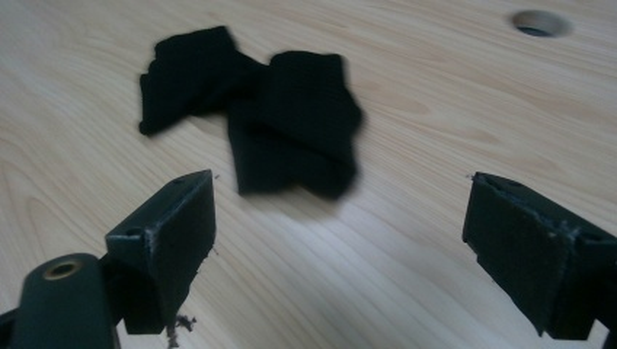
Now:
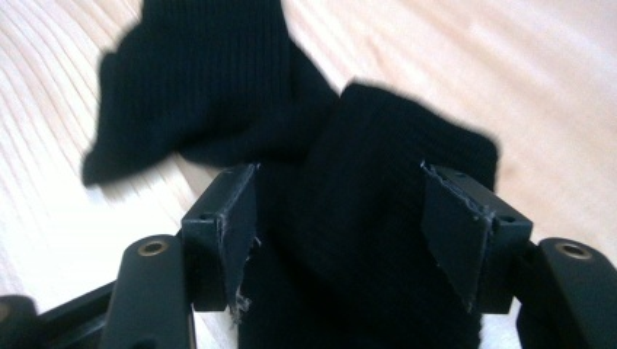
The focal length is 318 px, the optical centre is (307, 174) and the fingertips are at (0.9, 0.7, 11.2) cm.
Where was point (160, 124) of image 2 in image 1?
[177, 99]
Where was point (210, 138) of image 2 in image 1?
[203, 98]
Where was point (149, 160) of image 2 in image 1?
[174, 117]
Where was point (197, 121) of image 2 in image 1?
[195, 92]
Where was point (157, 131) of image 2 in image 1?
[176, 103]
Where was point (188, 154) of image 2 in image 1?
[195, 112]
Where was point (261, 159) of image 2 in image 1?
[231, 97]
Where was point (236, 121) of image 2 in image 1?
[214, 85]
